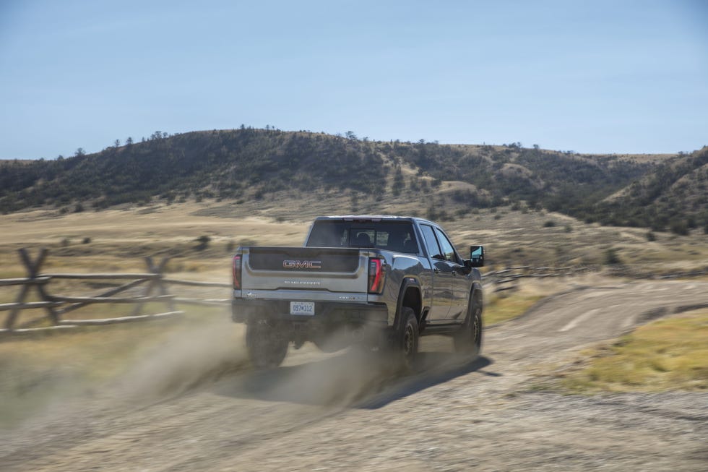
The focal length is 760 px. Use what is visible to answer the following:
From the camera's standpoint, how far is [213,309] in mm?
16359

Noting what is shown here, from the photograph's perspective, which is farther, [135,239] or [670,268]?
[135,239]

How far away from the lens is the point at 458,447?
5.81m

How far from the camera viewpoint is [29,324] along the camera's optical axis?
1327 centimetres

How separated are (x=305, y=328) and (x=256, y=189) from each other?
70656mm

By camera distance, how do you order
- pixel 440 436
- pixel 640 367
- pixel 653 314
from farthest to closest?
1. pixel 653 314
2. pixel 640 367
3. pixel 440 436

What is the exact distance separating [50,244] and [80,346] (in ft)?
112

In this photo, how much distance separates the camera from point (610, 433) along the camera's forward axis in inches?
242

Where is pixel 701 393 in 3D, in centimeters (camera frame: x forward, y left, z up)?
(763, -348, -158)

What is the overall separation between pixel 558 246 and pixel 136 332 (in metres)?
27.7

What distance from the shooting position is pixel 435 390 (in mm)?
8367

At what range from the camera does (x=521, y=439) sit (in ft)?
19.7

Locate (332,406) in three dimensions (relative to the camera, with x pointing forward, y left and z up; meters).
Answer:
(7.50, 0.21, -1.68)

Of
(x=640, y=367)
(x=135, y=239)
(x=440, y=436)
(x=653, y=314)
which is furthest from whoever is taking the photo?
(x=135, y=239)

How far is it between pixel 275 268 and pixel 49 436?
322 cm

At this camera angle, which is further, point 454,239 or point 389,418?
point 454,239

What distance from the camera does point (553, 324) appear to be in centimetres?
1495

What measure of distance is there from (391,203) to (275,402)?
60.5 m

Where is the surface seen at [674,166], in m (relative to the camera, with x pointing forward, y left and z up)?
(66.00, -27.73, 6.00)

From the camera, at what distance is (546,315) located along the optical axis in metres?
16.6

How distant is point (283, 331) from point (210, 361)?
1.73 metres

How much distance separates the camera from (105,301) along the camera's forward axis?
14234mm

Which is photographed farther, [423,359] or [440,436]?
[423,359]
